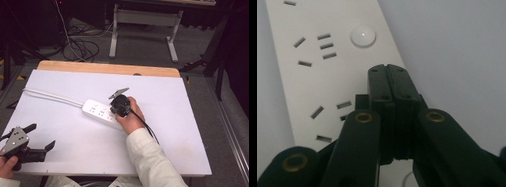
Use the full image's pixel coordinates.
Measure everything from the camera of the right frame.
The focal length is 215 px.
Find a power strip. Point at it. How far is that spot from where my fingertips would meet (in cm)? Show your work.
Where the fingertips would meet: pixel (378, 81), depth ~ 11.2 cm
Power strip: pixel (302, 25), depth ~ 12.6 cm
Forward = object depth - fingertip depth = 12.6 - 11.2 = 1.4 cm
Right of the fingertips ~ -4.4 cm
Down from the fingertips ~ -3.2 cm
Distance = sqrt(forward**2 + right**2 + down**2) = sqrt(1.4**2 + (-4.4)**2 + (-3.2)**2) = 5.6 cm
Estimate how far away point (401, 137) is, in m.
0.075
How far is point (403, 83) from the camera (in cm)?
8.2
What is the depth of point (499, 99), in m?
0.150
